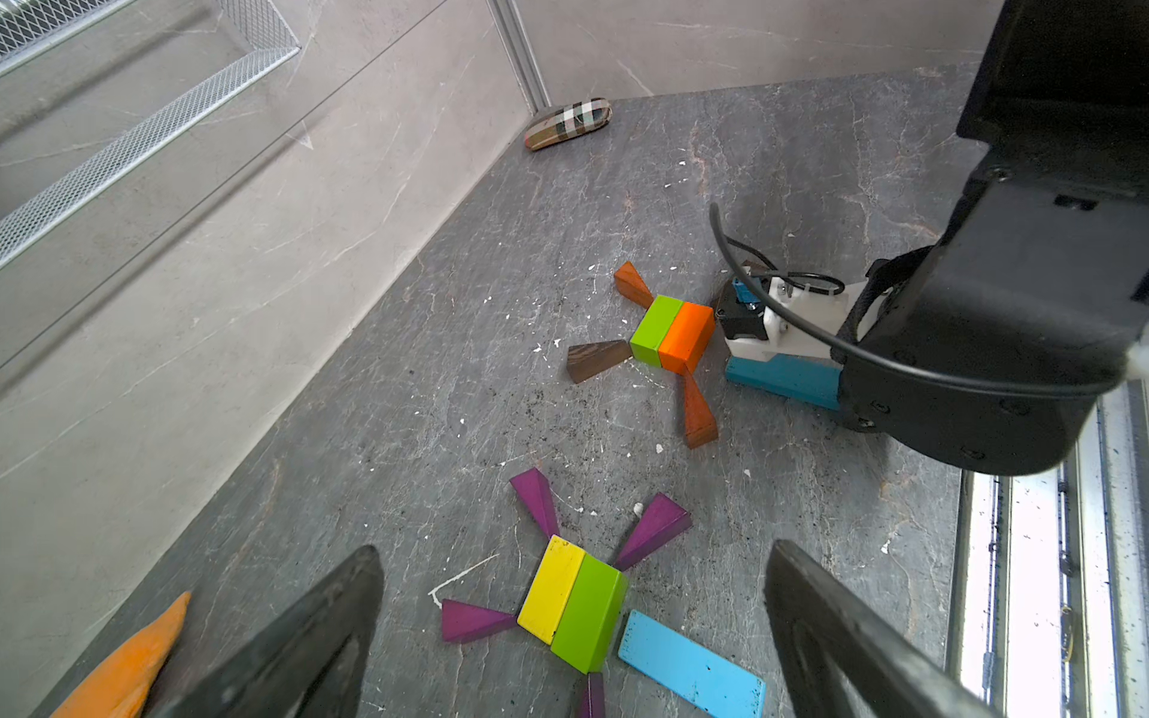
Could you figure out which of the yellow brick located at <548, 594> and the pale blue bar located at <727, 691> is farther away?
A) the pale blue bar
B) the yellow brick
B) the yellow brick
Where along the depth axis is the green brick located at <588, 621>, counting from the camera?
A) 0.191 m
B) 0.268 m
B) 0.268 m
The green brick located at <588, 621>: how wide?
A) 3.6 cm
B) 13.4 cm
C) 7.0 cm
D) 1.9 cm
A) 3.6 cm
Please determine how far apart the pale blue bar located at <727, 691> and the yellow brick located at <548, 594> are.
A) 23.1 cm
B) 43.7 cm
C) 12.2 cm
C) 12.2 cm
